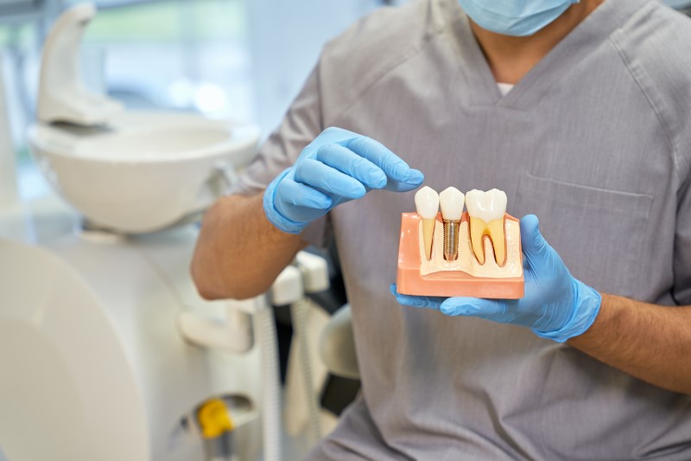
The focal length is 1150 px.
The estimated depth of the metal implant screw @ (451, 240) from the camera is 1044 mm.
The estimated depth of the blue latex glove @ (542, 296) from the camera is 1035 mm.
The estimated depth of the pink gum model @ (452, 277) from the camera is 1018 mm.
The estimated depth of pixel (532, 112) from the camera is 1180 mm.
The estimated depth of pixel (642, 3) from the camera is 1177 mm.
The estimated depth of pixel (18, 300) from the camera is 1522 mm.
